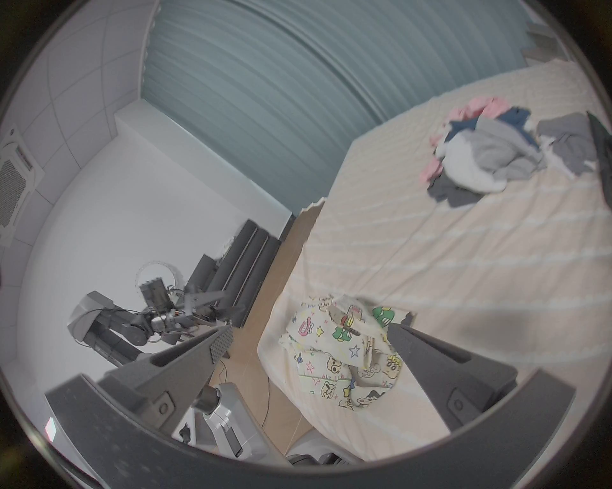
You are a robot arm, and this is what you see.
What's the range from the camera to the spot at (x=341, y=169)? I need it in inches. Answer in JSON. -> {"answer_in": 38.1}
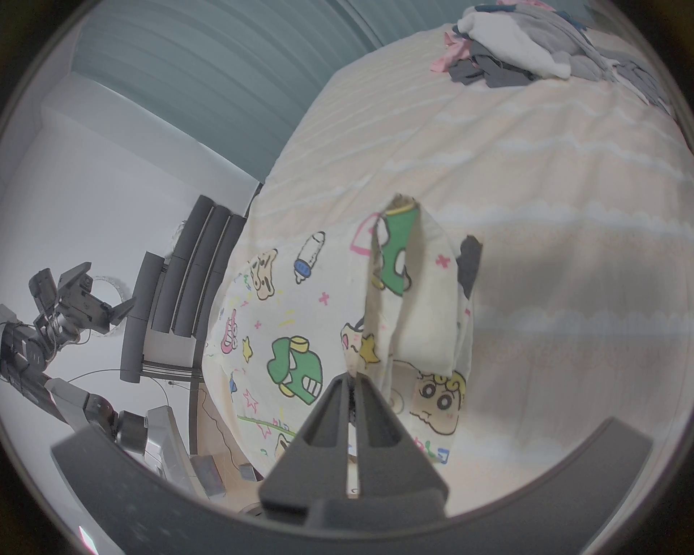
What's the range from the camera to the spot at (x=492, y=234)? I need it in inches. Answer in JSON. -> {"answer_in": 4.3}
